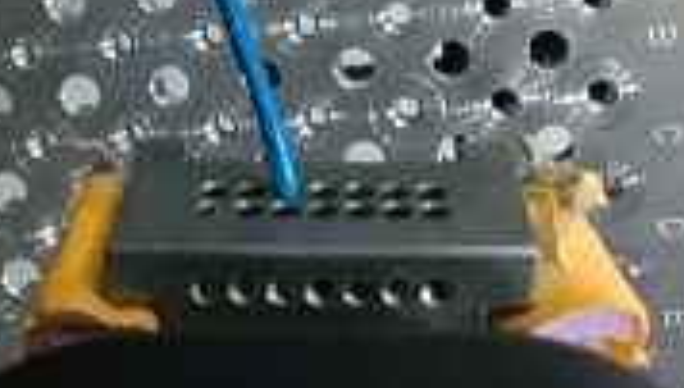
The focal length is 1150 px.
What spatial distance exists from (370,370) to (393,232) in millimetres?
28

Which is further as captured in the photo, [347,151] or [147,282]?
[347,151]

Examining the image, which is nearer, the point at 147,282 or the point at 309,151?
the point at 147,282

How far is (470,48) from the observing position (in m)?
0.261

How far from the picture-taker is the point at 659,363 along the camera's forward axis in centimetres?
27.3

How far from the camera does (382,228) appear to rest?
0.113 metres

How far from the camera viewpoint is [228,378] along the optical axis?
0.085m

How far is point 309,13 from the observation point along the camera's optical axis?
0.262 metres

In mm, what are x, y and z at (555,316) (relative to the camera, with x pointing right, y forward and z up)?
(20, 112, -12)

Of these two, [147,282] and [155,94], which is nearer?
[147,282]

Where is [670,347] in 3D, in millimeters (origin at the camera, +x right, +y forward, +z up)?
(76, 272, -36)

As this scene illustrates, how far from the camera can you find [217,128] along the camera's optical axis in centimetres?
25.9

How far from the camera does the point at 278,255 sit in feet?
0.358

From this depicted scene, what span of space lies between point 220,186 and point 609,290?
0.133 feet

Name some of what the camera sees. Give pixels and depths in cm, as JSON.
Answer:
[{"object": "dark connector", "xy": [317, 220], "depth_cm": 11.4}]

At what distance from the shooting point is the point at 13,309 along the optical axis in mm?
269

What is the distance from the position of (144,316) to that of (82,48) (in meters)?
0.156

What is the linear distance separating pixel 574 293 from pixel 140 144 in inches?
6.50
